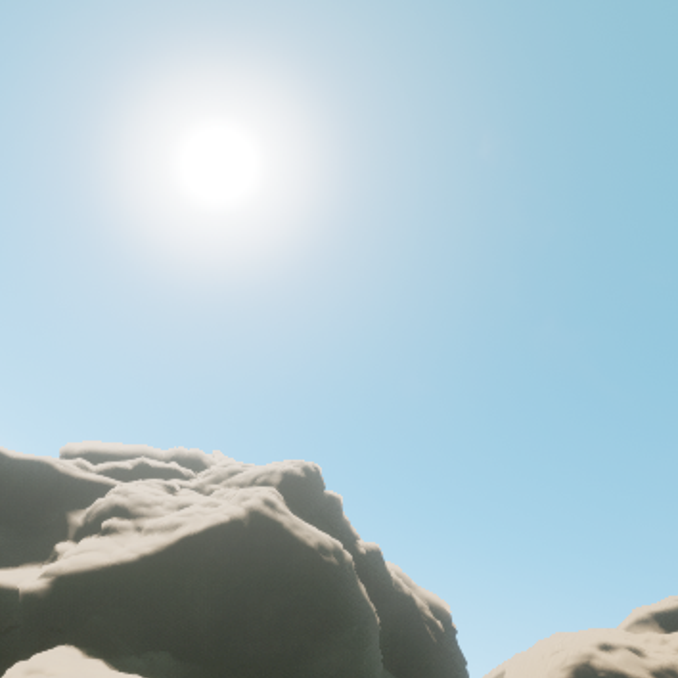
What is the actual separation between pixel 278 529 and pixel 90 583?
13.6m

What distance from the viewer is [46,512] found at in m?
44.4

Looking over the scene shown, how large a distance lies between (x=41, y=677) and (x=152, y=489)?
25110 mm

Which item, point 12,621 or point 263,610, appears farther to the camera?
point 263,610

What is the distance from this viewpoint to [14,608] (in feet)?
101

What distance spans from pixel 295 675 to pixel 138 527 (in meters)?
14.3

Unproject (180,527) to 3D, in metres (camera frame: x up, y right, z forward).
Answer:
(-12.78, -10.60, 38.99)

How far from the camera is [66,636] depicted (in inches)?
1145

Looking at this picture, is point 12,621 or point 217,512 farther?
point 217,512

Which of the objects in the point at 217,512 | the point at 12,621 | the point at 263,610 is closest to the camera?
the point at 12,621

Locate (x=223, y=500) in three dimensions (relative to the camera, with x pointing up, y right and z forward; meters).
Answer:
(-13.06, -9.28, 46.65)

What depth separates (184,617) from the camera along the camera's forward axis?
116 ft

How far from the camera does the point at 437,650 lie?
192 feet

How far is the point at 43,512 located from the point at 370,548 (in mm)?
32567

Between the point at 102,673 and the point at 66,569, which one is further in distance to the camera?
the point at 66,569

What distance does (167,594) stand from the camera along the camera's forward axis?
35.4 m

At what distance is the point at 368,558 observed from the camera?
6084 cm

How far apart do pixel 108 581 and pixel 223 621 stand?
7302 millimetres

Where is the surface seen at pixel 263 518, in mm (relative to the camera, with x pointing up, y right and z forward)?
(-13162, -5589, 42695)

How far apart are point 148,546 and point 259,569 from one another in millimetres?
7480

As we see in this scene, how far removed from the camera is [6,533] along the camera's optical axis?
4040 centimetres

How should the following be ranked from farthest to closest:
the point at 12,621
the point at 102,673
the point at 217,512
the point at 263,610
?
the point at 217,512, the point at 263,610, the point at 12,621, the point at 102,673

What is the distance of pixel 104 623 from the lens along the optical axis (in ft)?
98.8
